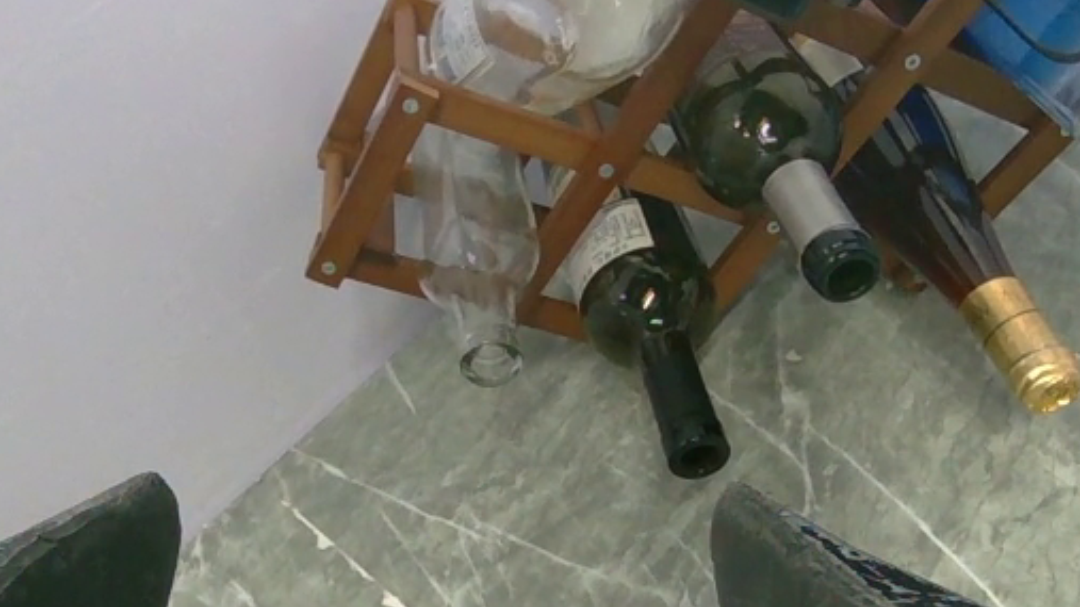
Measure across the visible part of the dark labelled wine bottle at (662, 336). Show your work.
Actual size ≈ 6.0 cm
Endpoints: (603, 354), (713, 322)
Apparent size = √((713 - 603)² + (354 - 322)²) = 115 px
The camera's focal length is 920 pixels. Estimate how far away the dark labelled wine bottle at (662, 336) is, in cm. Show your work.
Depth = focal length × actual size / apparent size = 920 × 6.0 / 115 = 48.0 cm
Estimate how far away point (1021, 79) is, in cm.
42.6
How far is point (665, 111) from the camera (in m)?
0.446
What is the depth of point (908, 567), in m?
0.432
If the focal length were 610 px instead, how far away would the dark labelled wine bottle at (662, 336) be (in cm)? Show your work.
Depth = focal length × actual size / apparent size = 610 × 6.0 / 115 = 31.8 cm
